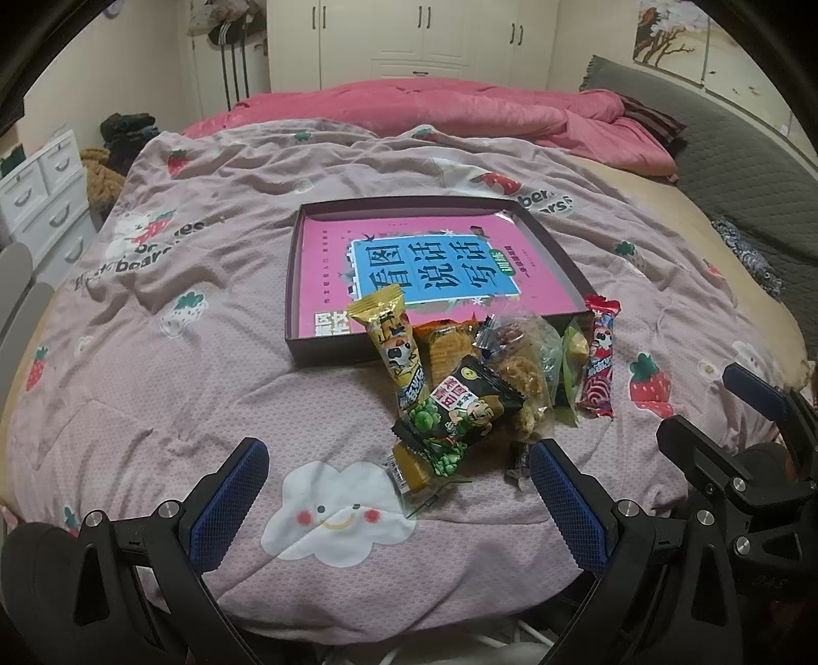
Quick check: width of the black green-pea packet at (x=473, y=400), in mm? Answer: 41 mm
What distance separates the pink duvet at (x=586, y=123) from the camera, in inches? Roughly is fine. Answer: 32 in
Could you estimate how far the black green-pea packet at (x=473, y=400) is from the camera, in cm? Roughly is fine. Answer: 18 cm
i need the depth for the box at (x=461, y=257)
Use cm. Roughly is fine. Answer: 34 cm
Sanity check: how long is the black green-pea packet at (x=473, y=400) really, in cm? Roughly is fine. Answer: 7 cm
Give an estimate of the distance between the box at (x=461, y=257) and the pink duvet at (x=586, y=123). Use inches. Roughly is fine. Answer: 44 in
